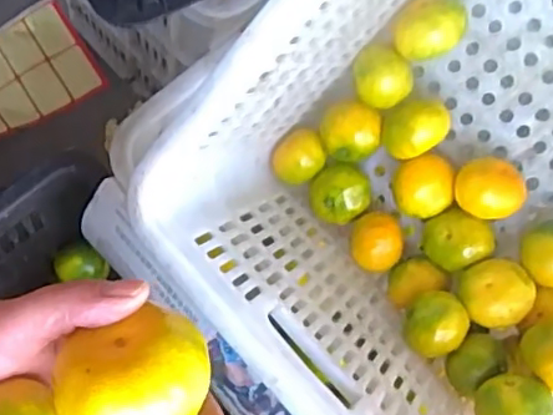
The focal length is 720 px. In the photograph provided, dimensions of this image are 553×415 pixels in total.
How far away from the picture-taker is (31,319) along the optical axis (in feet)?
0.823

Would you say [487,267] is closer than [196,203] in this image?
No

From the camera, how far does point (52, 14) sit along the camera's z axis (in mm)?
895

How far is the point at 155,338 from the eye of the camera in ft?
0.816

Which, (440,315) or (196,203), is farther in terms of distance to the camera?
(440,315)

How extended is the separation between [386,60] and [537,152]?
154 millimetres

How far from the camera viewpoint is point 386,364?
1.972 feet

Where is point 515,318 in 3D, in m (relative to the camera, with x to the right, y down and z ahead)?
(0.197, 0.096, 0.642)

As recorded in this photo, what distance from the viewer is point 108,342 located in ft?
0.817

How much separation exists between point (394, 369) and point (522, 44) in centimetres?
29.3

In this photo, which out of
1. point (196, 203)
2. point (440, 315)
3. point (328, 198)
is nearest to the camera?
point (196, 203)

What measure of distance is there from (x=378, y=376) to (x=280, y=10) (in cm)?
29.1

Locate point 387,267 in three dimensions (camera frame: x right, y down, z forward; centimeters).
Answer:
(10.0, 5.7, 69.3)

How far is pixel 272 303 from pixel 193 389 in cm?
29.3

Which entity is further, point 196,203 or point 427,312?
point 427,312

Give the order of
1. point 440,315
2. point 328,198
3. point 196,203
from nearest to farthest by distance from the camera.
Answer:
point 196,203
point 440,315
point 328,198

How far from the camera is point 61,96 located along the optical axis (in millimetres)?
871

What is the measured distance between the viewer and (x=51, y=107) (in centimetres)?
86.4

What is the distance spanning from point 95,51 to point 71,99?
68mm

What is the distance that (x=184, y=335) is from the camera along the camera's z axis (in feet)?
0.830

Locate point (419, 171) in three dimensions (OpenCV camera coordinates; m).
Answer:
(0.119, -0.029, 0.658)

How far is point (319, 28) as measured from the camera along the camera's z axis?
1.667ft

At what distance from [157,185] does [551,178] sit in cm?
35.9
